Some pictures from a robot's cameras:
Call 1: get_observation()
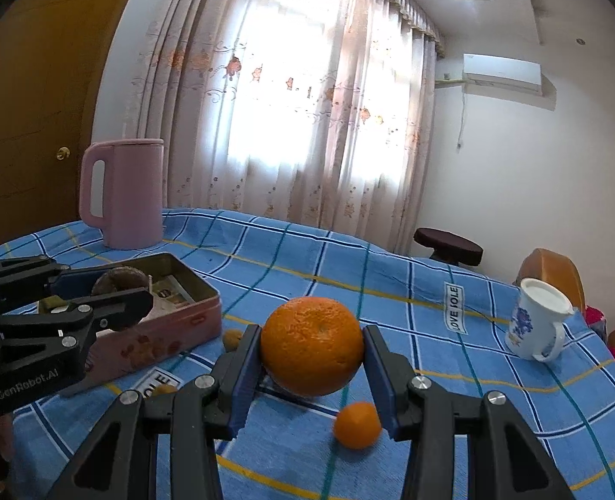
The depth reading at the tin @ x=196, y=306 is 0.8 ft.
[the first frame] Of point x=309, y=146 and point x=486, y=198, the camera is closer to point x=309, y=146.
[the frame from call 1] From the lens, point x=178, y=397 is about 0.2 ft away.
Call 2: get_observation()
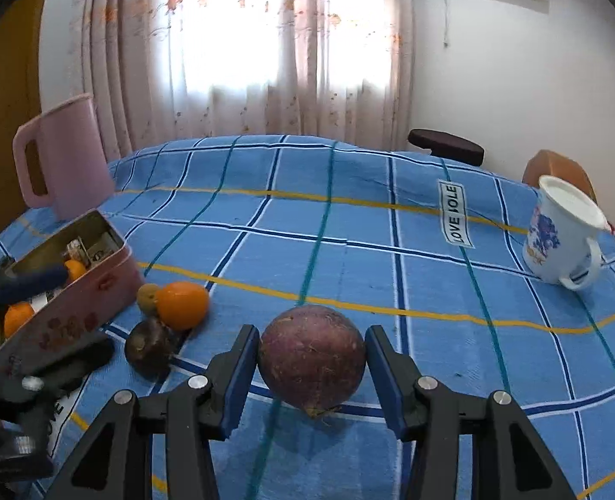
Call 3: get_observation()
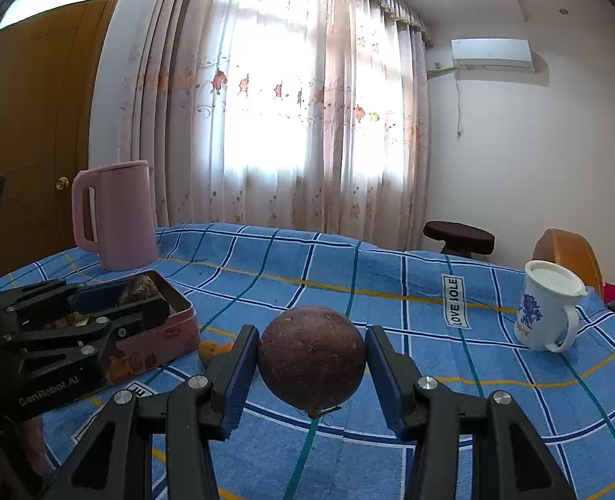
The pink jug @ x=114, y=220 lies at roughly 1.4 ft from the camera.
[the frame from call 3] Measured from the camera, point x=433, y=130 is 7.1 ft away.
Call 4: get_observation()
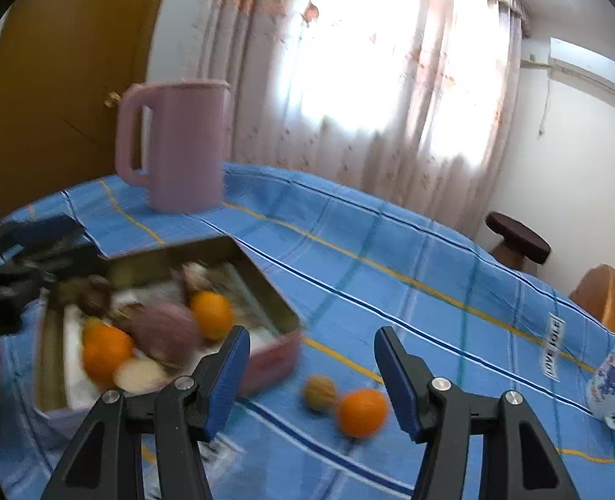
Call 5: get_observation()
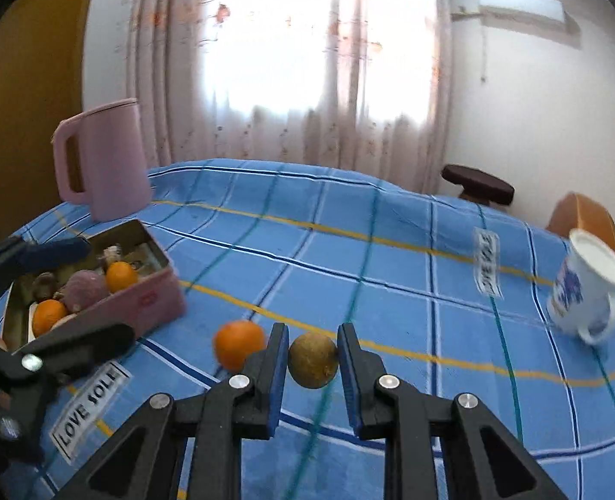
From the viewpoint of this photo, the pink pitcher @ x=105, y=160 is 1.1 ft away.
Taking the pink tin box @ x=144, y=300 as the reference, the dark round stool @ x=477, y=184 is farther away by 4.5 ft.
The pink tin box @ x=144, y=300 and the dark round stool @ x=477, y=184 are 6.5 ft apart.
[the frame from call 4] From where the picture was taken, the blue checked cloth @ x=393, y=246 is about 1.1 ft away.
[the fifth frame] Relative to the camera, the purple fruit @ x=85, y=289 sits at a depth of 0.6 ft.
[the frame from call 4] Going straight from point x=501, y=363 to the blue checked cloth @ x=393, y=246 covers 0.7 ft.
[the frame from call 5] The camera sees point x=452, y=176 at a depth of 5.5 ft.
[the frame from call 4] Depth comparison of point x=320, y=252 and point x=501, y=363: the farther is point x=320, y=252.
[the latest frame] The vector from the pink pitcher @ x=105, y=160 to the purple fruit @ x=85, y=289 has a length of 1.0 ft.
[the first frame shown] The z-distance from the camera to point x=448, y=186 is 7.3 ft.
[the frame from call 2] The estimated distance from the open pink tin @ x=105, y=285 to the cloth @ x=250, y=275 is 0.4 ft.
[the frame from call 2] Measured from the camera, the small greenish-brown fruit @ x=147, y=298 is 0.6 ft away.
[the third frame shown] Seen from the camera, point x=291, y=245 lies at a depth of 1.5 ft.
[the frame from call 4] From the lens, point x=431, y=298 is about 1.0 ft away.
